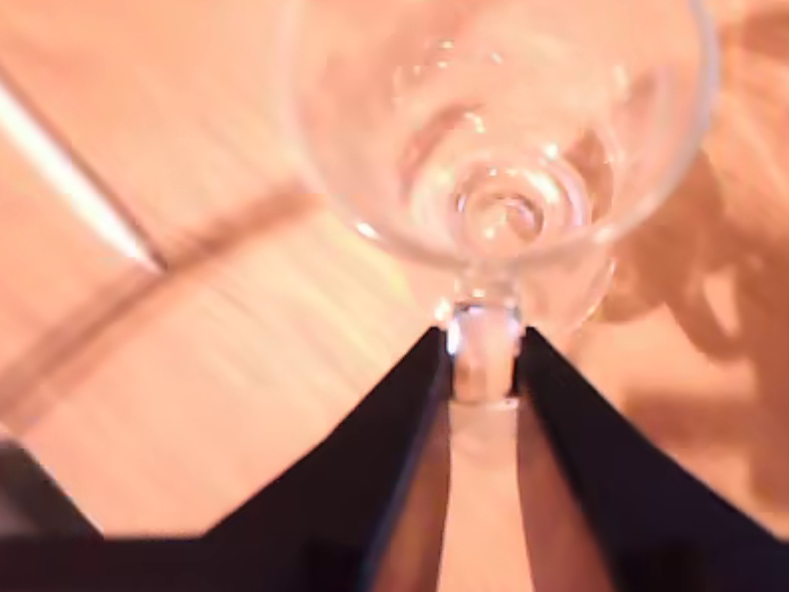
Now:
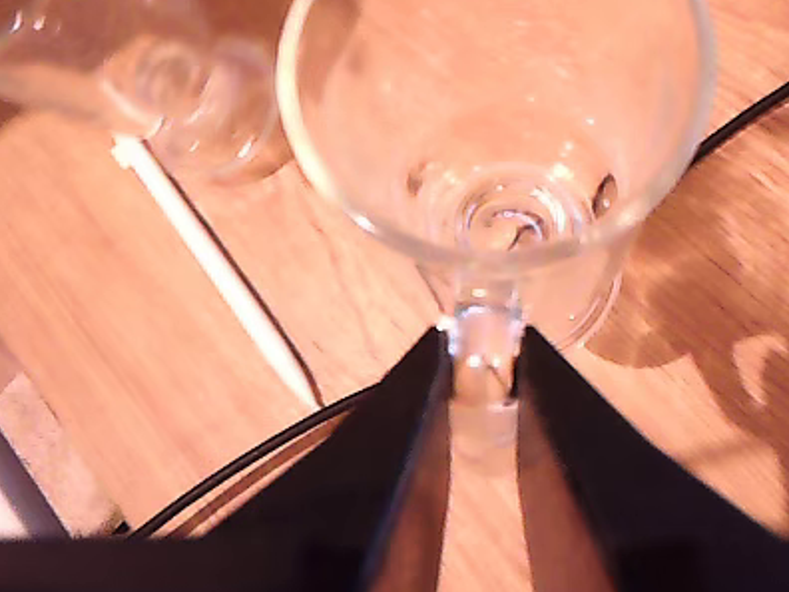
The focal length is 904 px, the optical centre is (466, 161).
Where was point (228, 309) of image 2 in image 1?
[47, 176]
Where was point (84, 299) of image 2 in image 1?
out of view
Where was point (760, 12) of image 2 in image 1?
out of view
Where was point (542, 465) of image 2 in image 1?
on the gripper
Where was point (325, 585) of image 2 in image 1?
on the gripper
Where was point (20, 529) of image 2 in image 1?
out of view
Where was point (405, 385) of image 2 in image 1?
on the gripper
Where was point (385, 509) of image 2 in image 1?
on the gripper
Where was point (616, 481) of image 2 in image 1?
on the gripper
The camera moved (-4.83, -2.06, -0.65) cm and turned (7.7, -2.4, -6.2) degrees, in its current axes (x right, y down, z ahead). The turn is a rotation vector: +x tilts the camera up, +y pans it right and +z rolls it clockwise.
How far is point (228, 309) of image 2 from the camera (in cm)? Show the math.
In image 1: (47, 176)
Lens distortion: small
Without the rotation = (47, 176) rotated by (-7.7, 2.4, 6.2) degrees = (83, 254)
Disparity in x = 83 - 228 = -145 px
Pixels from centre = 83 - 466 = -383 px
Depth = (focal length * move right - pixels from centre * move ahead) / disparity = (904 * (-4.83) - (-383) * (-0.65)) / (-145) = (-4366.32 - 248.95) / (-145) = -4615.27 / (-145) = 31.8 cm
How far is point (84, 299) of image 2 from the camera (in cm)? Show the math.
In image 1: out of view, so can't triangulate
Depth by eye ≈ 33.9 cm
